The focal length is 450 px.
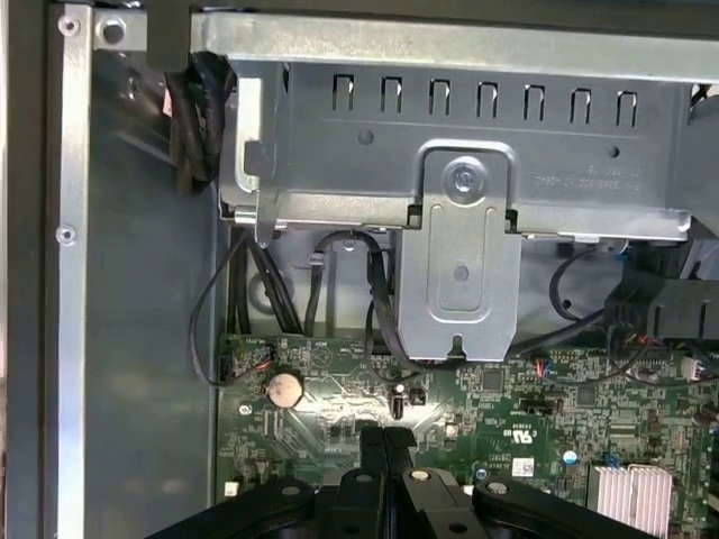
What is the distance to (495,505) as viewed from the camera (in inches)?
4.10

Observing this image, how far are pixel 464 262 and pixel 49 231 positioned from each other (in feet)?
0.457

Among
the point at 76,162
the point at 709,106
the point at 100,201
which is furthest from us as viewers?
the point at 709,106

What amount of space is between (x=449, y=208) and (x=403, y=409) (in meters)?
0.141

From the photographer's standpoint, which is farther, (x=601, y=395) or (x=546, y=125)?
(x=601, y=395)

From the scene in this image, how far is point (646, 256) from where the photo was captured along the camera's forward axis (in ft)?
0.678

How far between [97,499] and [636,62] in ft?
0.643

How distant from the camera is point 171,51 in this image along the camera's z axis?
106mm

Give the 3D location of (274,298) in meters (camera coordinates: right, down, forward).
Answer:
(-0.050, 0.013, 0.271)

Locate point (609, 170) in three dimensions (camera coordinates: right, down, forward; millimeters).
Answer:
(103, -43, 180)

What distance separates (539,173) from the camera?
18.0cm

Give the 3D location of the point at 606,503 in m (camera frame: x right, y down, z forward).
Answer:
(0.149, 0.137, 0.264)

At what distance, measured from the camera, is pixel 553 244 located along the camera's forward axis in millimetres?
279

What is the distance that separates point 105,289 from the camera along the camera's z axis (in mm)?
138

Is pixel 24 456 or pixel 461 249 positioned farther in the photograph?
pixel 461 249

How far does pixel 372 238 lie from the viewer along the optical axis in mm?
211

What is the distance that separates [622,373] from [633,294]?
0.084 meters

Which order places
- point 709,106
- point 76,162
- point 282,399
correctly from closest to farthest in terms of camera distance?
point 76,162
point 709,106
point 282,399

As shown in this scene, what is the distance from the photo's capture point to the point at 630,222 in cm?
18.4

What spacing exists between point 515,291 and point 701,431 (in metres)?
0.197

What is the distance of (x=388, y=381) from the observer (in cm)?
26.3

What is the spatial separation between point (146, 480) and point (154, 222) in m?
0.104

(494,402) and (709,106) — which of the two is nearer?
(709,106)
